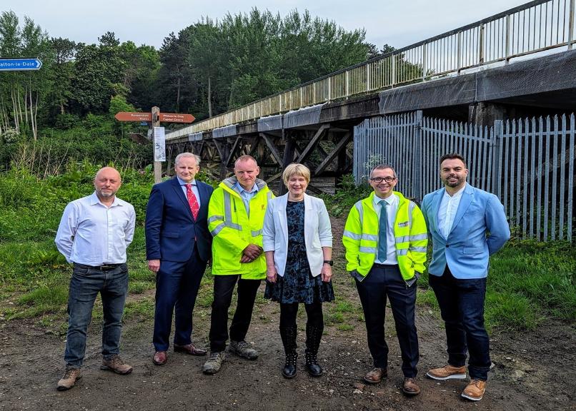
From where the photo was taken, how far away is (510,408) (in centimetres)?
320

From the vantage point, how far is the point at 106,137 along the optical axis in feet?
172

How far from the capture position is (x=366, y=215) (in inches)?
139

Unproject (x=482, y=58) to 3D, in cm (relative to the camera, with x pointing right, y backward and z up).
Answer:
(300, -761, 227)

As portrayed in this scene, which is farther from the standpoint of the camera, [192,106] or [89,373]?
[192,106]

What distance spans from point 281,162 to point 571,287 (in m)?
11.2

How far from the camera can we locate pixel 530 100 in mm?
7191

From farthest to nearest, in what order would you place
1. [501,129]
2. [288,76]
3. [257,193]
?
[288,76] > [501,129] > [257,193]

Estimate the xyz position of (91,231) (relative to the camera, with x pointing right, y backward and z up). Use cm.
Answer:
(-144, -360, -19)

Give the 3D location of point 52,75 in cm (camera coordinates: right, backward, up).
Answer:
(-2656, -5550, 1471)

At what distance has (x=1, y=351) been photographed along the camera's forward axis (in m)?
4.21

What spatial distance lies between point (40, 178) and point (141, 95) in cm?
6238

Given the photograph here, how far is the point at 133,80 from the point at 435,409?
75.0m

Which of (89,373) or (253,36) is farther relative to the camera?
(253,36)

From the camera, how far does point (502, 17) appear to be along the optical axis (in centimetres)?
720

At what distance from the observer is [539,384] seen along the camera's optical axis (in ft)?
11.6

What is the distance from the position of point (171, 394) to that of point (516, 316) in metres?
3.23

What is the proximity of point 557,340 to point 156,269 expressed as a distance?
11.3 ft

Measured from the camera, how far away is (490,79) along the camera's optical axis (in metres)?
7.22

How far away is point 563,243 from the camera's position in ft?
20.2

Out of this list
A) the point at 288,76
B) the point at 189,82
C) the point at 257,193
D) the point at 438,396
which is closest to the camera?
the point at 438,396

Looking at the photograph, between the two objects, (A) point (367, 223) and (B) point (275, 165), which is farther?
(B) point (275, 165)

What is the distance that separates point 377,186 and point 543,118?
6329 mm
